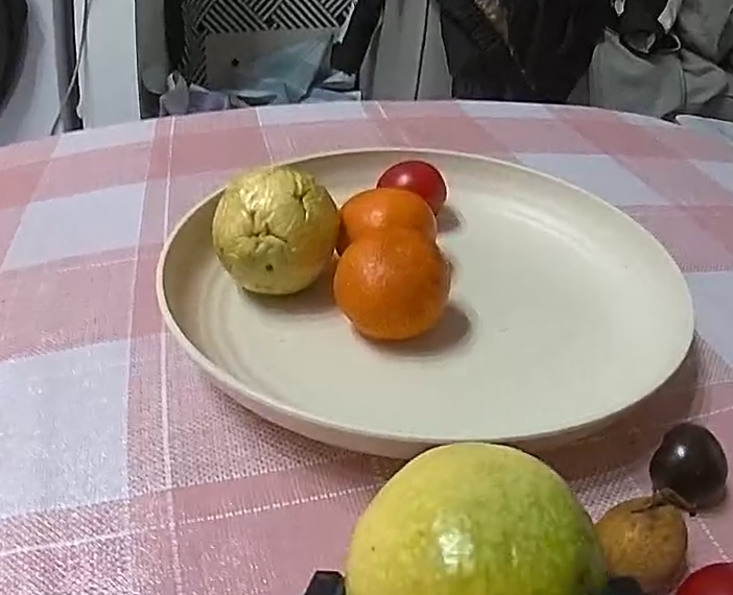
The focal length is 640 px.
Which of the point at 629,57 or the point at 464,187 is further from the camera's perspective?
the point at 629,57

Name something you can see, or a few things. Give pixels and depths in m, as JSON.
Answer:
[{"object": "large green-yellow citrus", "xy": [477, 580], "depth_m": 0.091}, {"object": "cream plate", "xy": [576, 354], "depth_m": 0.222}]

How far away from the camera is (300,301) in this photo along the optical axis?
0.801ft

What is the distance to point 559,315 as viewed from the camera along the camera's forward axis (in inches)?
9.56

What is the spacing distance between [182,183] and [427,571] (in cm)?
29.8

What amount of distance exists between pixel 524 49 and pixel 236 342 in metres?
0.877

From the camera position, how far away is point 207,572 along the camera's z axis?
0.151 meters

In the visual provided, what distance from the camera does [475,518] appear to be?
0.097 metres

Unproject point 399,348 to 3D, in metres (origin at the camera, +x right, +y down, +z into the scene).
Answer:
(0.011, 0.018, 0.224)

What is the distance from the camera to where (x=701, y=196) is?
1.205 feet

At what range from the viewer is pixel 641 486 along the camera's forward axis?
175 mm

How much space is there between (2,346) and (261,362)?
11.3 cm

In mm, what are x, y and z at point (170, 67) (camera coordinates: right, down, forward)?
(-520, -610, 1552)

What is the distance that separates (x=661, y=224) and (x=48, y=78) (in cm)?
115.9

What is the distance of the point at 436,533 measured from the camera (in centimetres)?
9.7

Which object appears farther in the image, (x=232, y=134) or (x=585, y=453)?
(x=232, y=134)

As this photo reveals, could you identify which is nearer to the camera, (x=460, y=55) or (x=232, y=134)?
(x=232, y=134)

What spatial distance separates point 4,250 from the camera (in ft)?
0.959
